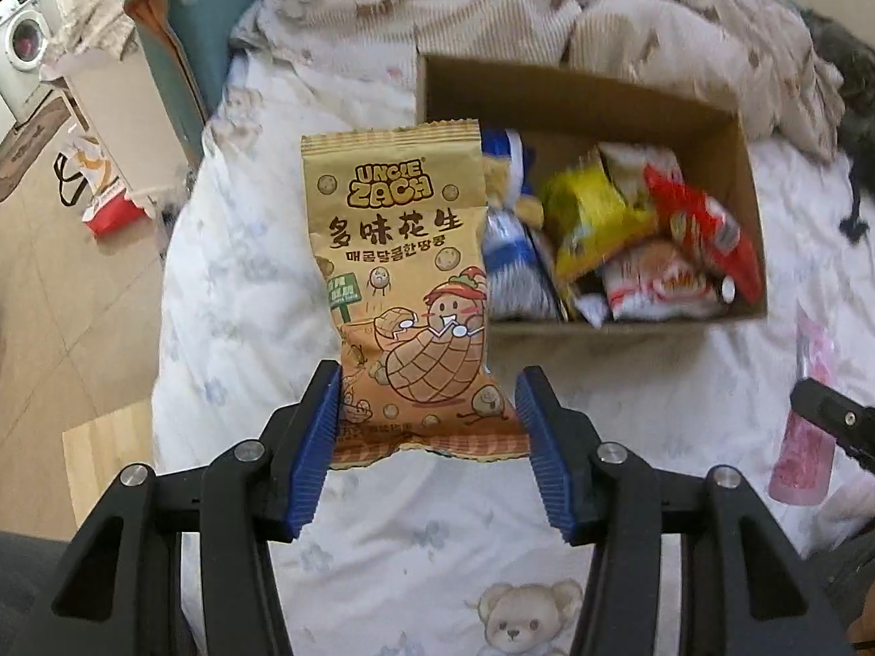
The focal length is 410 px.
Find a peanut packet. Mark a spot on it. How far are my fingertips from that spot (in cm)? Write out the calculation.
Where the fingertips would meet: pixel (428, 376), depth ≈ 13.1 cm
Peanut packet: pixel (399, 269), depth ≈ 11.6 cm
Forward = object depth - fingertip depth = 11.6 - 13.1 = -1.5 cm
Right of the fingertips ≈ -0.8 cm
Down from the fingertips ≈ -3.5 cm
Distance = √(forward² + right² + down²) = √((-1.5)² + (-0.8)² + (-3.5)²) = 3.9 cm
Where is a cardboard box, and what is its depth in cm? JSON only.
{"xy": [751, 215], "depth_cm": 26.1}
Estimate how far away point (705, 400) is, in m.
0.285
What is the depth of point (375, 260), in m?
0.118
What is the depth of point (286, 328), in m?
0.308
